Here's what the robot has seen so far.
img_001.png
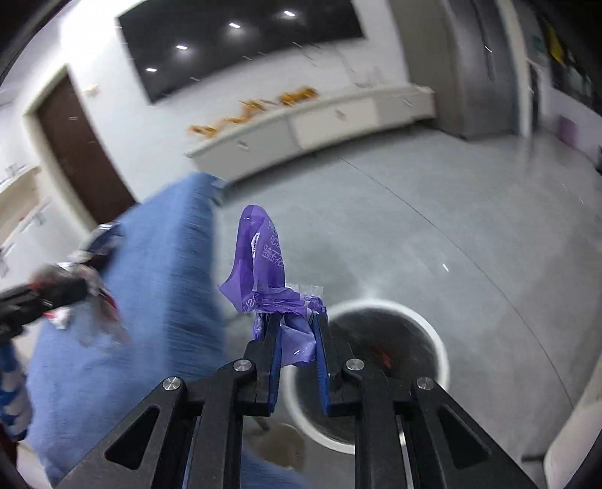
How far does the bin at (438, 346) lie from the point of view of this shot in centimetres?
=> 28.6
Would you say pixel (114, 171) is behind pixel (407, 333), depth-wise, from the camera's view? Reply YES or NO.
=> YES
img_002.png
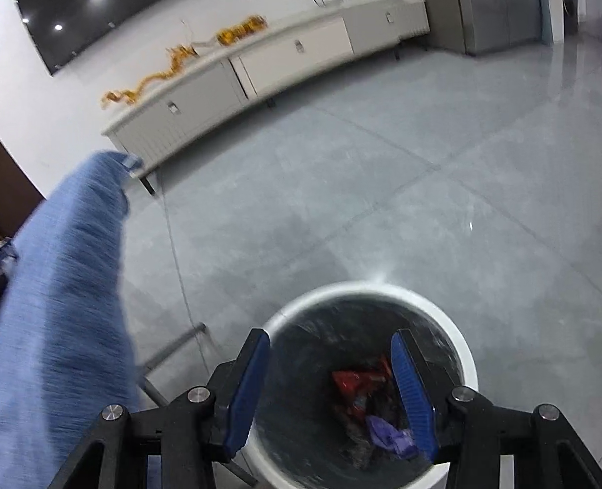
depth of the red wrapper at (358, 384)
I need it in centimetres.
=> 41.7
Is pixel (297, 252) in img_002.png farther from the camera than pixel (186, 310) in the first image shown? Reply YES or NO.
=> YES
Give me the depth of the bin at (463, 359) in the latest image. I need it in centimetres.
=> 24.6
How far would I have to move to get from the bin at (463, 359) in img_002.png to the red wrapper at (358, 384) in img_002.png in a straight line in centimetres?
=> 21.0
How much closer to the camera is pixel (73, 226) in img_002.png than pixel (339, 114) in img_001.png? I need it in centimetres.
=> 95.2
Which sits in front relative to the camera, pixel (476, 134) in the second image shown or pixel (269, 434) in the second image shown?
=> pixel (269, 434) in the second image shown
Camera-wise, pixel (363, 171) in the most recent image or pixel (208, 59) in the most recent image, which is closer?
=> pixel (363, 171) in the most recent image
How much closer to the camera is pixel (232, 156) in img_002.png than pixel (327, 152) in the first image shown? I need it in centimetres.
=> 23.8
